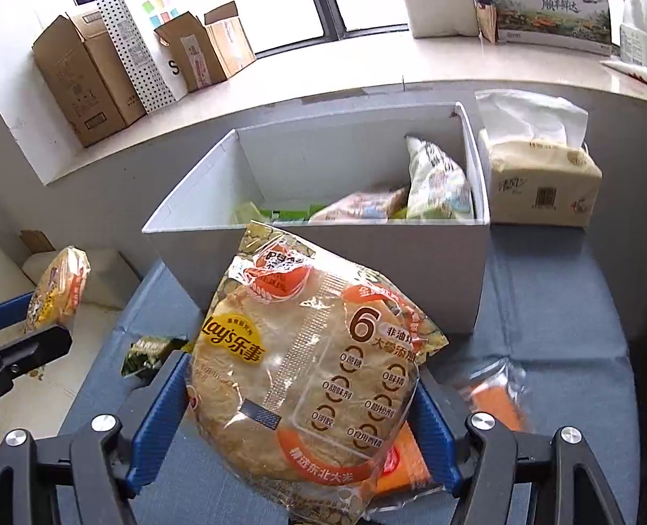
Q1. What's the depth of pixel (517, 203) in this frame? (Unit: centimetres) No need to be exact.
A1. It's 30 centimetres away.

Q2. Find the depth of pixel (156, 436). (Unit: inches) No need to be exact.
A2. Somewhere near 3 inches.

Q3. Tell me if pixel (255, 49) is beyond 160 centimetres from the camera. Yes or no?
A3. no

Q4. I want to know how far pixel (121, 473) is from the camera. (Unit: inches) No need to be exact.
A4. Its depth is about 2 inches.

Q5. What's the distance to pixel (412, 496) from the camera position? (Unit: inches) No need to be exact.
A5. That's 7 inches.

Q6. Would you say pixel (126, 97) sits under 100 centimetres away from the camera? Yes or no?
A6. yes

